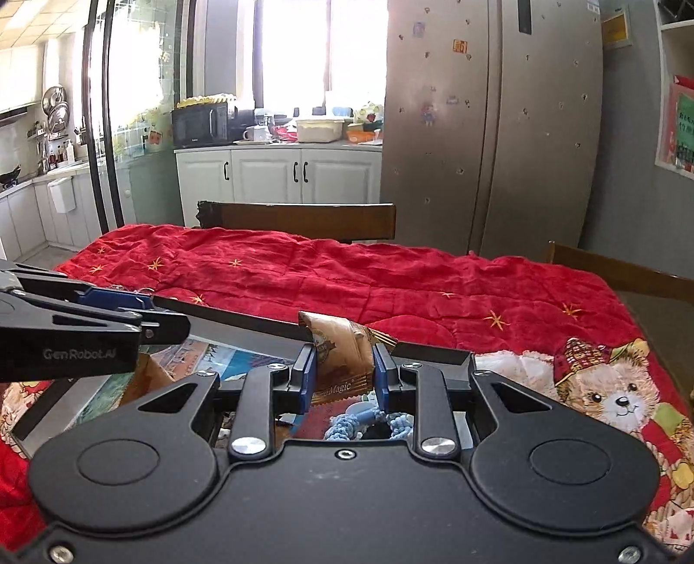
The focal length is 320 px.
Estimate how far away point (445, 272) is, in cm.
42.8
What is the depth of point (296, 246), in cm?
47.0
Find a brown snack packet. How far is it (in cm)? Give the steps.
Location: (343, 343)
Edges: (345, 318), (357, 394)
Size in the image = sqrt((357 - 345)^2 + (394 - 318)^2) = 77 px
Physical size: about 3.4 cm
Depth = focal length * physical size / size in the image = 320 * 3.4 / 77 = 14.1 cm
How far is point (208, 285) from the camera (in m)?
0.390
